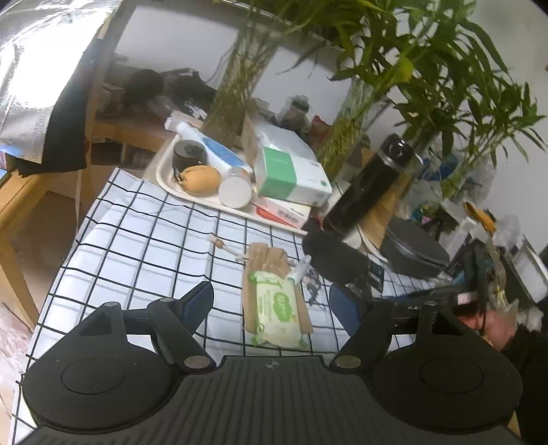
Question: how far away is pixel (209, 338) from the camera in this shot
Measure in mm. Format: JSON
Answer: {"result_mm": 256}

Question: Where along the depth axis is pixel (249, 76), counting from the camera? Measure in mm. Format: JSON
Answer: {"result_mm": 438}

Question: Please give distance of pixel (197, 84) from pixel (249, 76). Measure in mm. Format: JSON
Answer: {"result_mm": 328}

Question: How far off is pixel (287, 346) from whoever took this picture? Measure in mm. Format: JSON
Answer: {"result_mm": 266}

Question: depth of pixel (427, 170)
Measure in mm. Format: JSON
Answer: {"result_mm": 1041}

